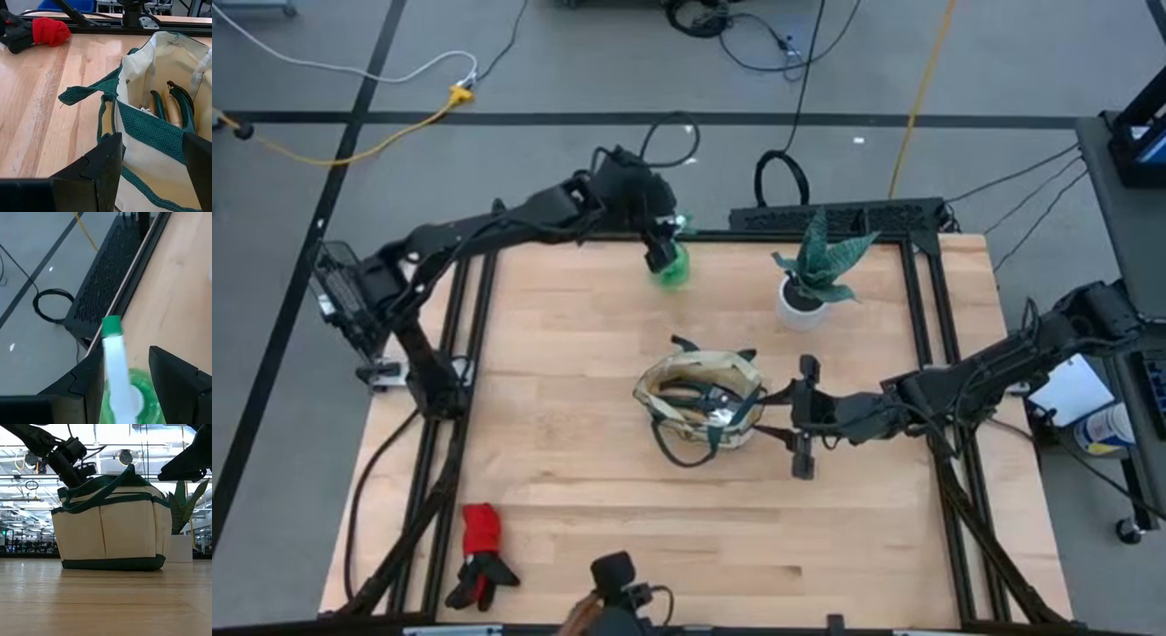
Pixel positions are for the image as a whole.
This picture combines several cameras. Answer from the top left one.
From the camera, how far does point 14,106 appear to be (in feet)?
1.178

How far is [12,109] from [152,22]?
1.533ft

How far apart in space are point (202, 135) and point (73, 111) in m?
0.218

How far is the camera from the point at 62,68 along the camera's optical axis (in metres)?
0.446

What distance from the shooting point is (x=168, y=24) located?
0.597 meters

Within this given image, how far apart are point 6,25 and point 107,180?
0.561m

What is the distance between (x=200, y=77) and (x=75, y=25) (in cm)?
45.3

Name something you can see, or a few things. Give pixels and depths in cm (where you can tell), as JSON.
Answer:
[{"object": "gloves", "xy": [32, 32], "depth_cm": 48.6}, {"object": "wooden handle", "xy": [172, 109]}]

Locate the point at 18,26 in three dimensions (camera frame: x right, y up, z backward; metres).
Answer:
(-0.207, 0.190, -0.488)

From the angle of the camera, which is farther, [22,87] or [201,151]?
[22,87]

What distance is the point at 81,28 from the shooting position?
569 millimetres

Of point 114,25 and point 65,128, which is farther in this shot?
point 114,25

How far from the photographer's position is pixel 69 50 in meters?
0.507

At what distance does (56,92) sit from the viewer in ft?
1.265

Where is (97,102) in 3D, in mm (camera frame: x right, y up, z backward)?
(-15, 7, -363)

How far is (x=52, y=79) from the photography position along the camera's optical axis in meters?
0.416

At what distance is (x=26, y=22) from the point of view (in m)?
0.490
